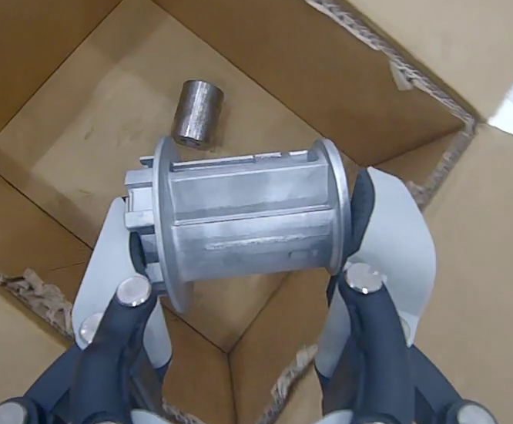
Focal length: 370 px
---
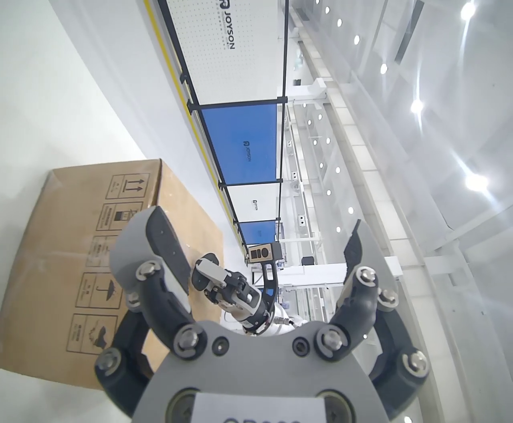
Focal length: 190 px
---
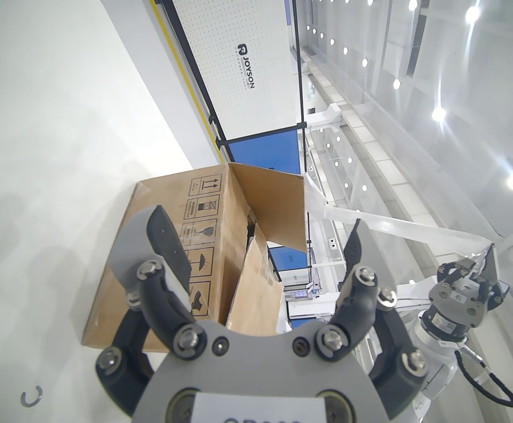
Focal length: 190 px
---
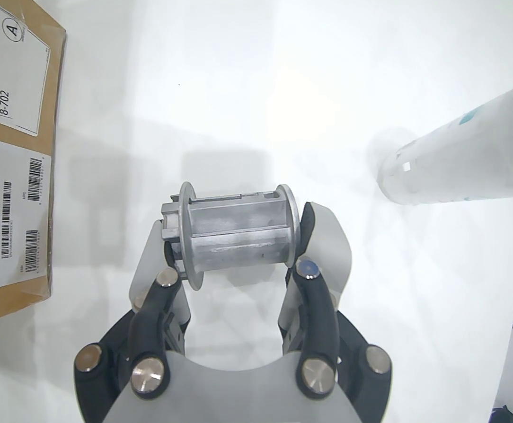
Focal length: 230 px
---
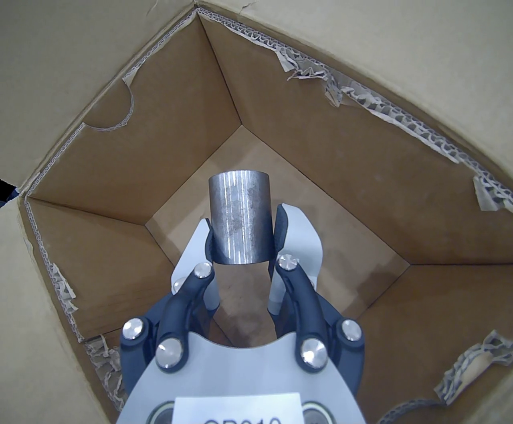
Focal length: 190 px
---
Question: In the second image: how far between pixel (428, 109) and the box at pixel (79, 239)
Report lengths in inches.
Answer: 226.4 inches

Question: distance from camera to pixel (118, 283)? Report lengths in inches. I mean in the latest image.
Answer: 7.1 inches

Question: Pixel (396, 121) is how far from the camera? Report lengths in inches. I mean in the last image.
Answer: 4.0 inches

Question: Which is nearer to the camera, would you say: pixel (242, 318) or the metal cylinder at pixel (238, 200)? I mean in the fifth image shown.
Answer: the metal cylinder at pixel (238, 200)

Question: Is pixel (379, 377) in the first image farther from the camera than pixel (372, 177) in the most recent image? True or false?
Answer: false

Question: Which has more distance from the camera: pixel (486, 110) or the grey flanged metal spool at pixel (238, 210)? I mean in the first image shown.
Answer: pixel (486, 110)

